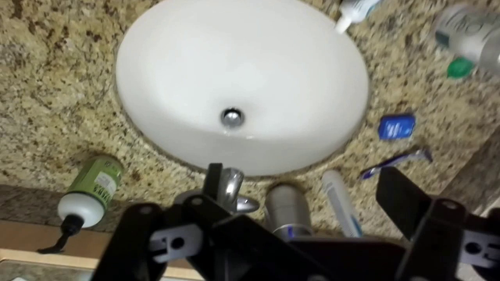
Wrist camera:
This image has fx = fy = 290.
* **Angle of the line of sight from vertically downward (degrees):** 35 deg
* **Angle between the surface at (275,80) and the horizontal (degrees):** 1 deg
